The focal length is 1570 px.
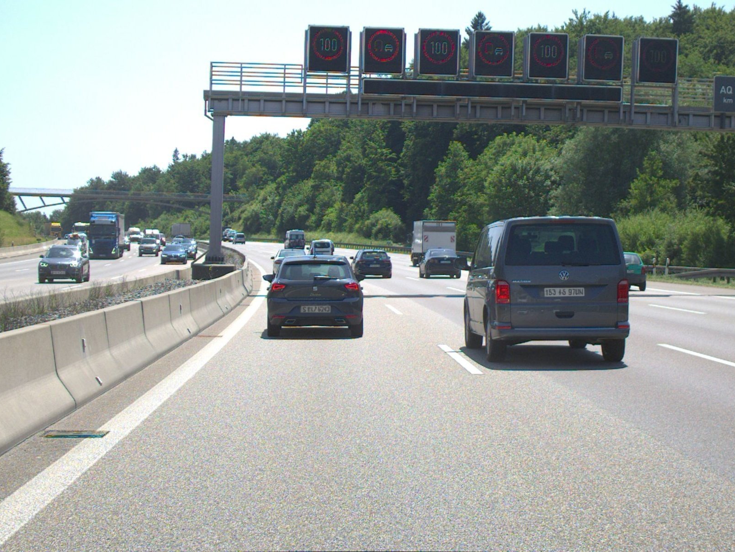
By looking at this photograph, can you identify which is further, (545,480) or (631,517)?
(545,480)

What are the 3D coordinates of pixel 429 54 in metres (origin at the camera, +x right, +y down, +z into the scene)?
(2.13, -7.52, 53.94)

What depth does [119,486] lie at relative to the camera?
33.2ft

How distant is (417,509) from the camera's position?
9307mm

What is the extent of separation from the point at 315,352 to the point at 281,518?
14670 millimetres

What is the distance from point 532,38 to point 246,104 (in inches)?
397

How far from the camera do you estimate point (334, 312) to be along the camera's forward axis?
2578cm

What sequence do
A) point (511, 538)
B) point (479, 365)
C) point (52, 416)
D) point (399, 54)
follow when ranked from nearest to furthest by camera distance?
point (511, 538), point (52, 416), point (479, 365), point (399, 54)

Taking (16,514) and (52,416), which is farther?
(52,416)

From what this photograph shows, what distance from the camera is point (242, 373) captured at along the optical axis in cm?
1948

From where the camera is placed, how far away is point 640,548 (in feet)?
26.8

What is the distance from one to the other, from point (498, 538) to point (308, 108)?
46753 millimetres

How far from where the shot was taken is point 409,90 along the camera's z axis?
53.7m

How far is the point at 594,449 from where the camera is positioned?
12.1 m

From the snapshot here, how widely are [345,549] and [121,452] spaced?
4.13 m

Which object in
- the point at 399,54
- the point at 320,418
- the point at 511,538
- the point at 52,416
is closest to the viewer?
the point at 511,538

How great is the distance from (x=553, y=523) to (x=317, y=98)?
4617cm

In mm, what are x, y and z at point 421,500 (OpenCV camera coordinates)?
(331, 1368, 9679)

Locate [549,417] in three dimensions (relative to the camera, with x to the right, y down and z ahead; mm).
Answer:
(1661, 1289, 14413)

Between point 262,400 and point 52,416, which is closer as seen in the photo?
point 52,416

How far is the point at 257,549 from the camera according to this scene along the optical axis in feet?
26.4

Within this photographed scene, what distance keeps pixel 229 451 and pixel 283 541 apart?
12.1 feet

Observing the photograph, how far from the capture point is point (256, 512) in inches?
364
